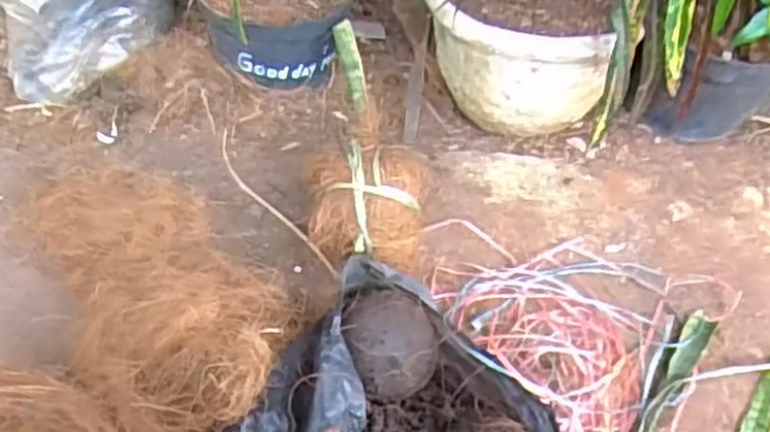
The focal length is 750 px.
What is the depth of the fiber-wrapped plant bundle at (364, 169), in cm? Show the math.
Endpoints: (348, 20), (316, 246)
Actual size: about 22.5 cm
Size in pixels = sqrt((348 - 316)^2 + (246 - 20)^2) = 228 px
Depth = focal length * actual size / size in pixels = 750 * 22.5 / 228 = 74.0 cm
